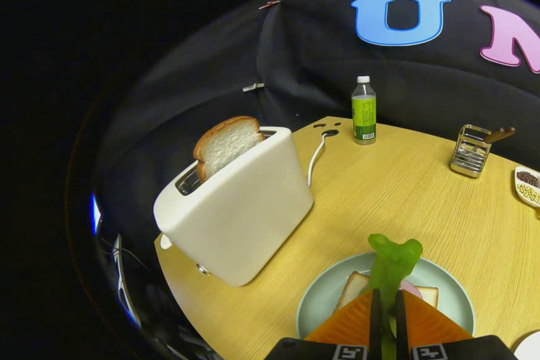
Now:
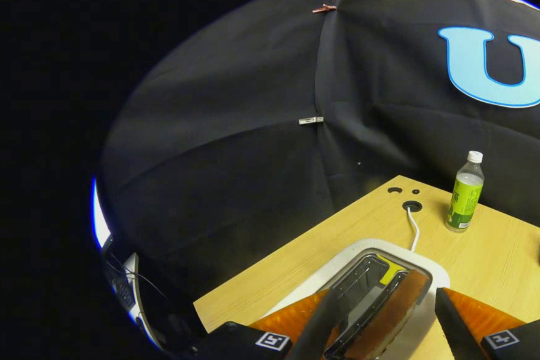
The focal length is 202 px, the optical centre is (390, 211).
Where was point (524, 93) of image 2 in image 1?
[419, 33]
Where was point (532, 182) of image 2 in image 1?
[441, 103]
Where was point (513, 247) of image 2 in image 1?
[420, 152]
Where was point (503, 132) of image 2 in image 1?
[405, 64]
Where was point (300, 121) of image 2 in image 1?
[244, 89]
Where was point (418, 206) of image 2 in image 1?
[335, 132]
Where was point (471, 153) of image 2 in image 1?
[360, 77]
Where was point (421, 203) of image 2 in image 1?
[339, 130]
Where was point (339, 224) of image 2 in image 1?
hidden
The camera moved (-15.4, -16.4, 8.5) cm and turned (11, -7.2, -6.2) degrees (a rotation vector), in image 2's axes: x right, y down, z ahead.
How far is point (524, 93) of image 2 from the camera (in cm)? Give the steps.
In image 1: (419, 33)
Lens distortion: too large to triangulate
Depth ≈ 35.6 cm
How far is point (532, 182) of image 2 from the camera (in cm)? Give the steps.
In image 1: (441, 103)
Lens distortion: too large to triangulate
Depth ≈ 49.0 cm
